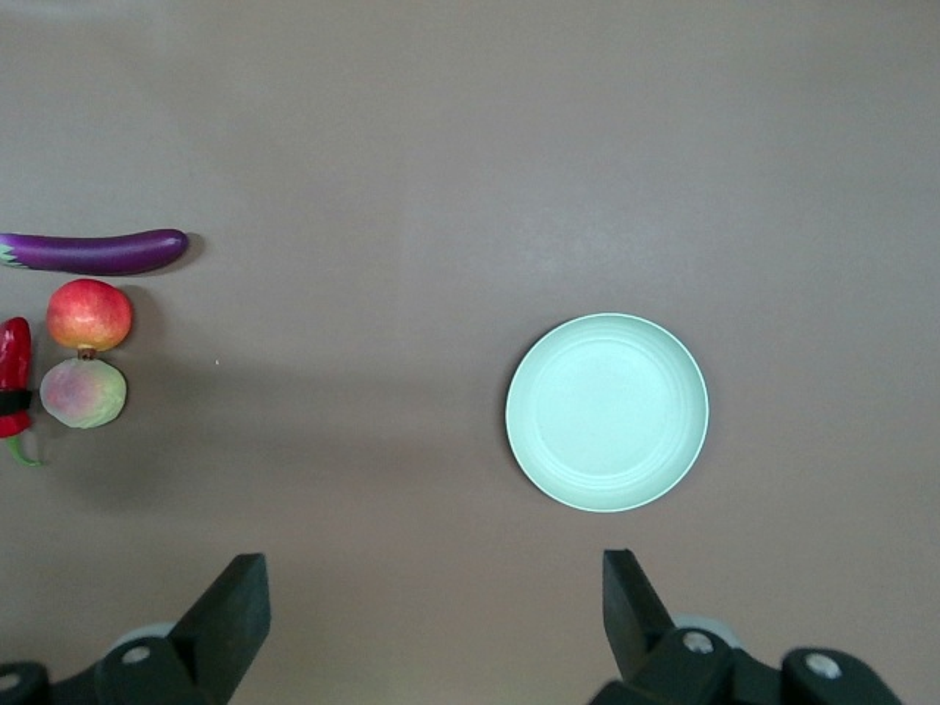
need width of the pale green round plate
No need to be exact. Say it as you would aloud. Twenty-two centimetres
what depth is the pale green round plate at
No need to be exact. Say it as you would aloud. Sixty-four centimetres
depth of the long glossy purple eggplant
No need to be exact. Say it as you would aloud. Sixty-two centimetres
